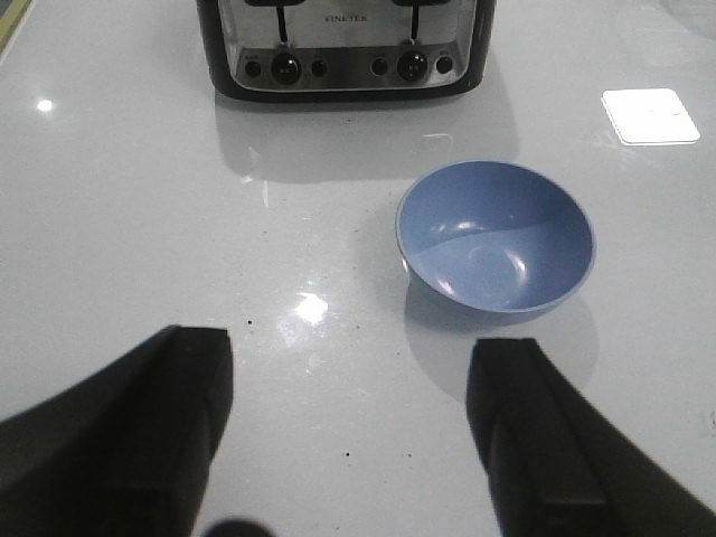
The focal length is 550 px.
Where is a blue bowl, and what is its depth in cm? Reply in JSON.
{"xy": [493, 235], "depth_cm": 43.1}
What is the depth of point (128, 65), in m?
0.58
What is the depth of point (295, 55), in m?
0.49
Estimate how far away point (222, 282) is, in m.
0.41
